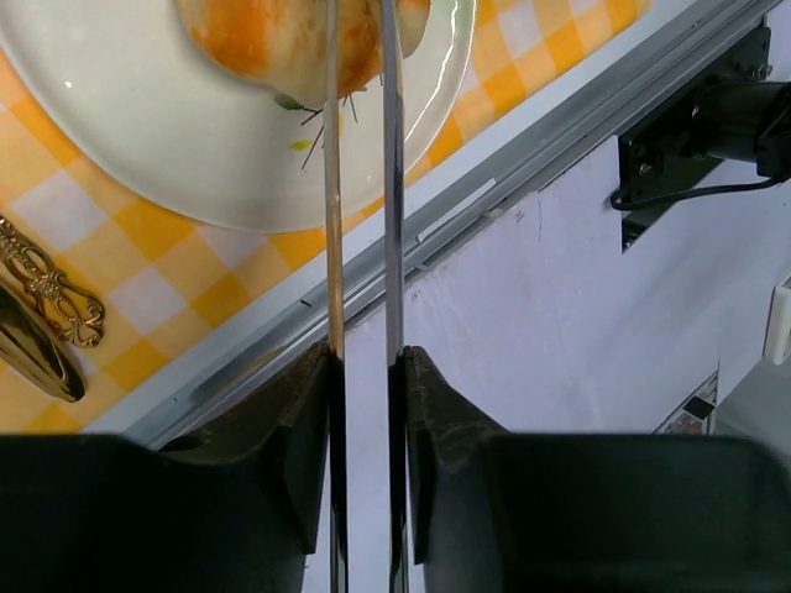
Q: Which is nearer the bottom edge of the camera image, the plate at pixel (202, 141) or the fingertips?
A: the fingertips
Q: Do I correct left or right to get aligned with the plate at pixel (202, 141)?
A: left
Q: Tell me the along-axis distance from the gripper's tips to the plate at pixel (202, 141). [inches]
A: 4
